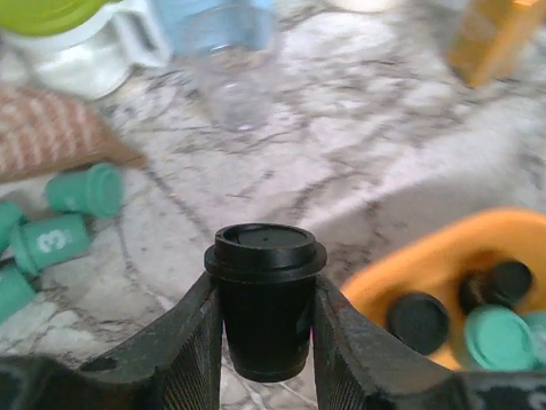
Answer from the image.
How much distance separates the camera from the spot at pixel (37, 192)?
32.1 cm
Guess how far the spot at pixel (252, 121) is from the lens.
34.4 cm
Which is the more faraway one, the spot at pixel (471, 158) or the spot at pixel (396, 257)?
the spot at pixel (471, 158)
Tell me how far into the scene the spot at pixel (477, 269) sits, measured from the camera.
27.8 cm
